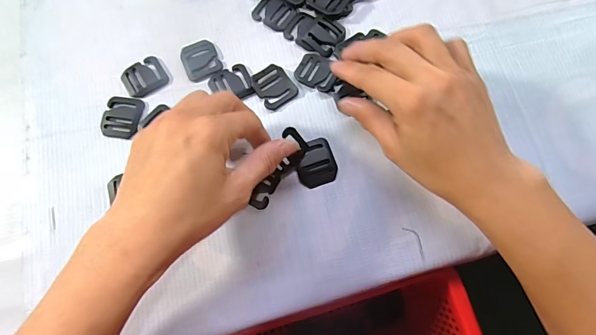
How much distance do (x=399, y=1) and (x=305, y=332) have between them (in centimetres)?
33.5

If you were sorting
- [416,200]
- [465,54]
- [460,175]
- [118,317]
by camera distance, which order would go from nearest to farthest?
1. [118,317]
2. [460,175]
3. [465,54]
4. [416,200]

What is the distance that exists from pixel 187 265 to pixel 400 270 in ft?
0.507

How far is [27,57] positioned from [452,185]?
1.203 ft

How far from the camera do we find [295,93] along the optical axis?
1.001 feet

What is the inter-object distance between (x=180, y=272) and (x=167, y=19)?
223 mm

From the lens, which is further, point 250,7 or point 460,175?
point 250,7

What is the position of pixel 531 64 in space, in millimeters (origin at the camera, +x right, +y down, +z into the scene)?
(194, -86, 308)

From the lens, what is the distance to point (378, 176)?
286 mm

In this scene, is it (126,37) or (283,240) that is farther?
(126,37)

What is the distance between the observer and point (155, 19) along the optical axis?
330mm

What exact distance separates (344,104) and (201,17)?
16.2 centimetres

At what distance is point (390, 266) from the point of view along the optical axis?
270 mm

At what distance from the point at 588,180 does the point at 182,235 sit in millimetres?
291

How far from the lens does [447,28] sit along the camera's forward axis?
0.323m

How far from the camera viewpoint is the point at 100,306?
0.183m

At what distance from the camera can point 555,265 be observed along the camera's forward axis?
0.217m

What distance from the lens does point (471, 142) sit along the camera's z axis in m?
0.222

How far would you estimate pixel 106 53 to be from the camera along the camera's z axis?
321 millimetres

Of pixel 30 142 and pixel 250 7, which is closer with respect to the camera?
pixel 30 142

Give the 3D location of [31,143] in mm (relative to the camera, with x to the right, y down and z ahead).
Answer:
(-214, -19, 289)

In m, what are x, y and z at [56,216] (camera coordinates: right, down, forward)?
(-0.187, 0.038, 0.281)

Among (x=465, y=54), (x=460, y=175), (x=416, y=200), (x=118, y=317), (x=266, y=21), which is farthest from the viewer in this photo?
(x=266, y=21)
